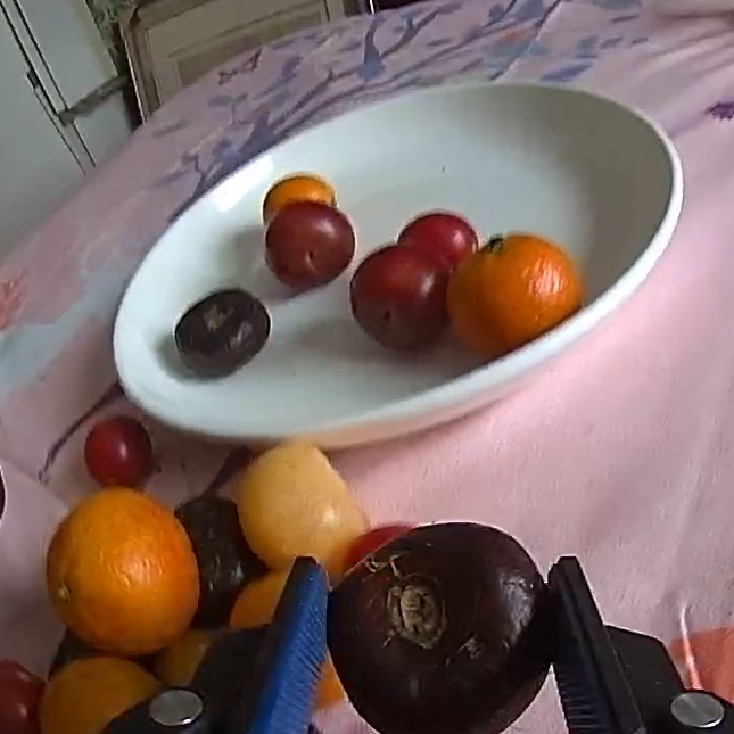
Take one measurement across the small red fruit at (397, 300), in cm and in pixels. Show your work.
Physical size ≈ 3.8 cm
Opposite edges: (397, 349), (399, 244)
Apparent size = √((399 − 397)² + (349 − 244)²) = 105 px
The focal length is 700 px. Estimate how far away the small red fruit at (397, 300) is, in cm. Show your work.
Depth = focal length × physical size / apparent size = 700 × 3.8 / 105 = 25.3 cm
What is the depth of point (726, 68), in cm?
38.9
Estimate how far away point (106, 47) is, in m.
1.421
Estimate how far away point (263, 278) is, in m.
0.342
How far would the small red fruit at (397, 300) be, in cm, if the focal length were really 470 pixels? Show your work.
Depth = focal length × physical size / apparent size = 470 × 3.8 / 105 = 17.0 cm
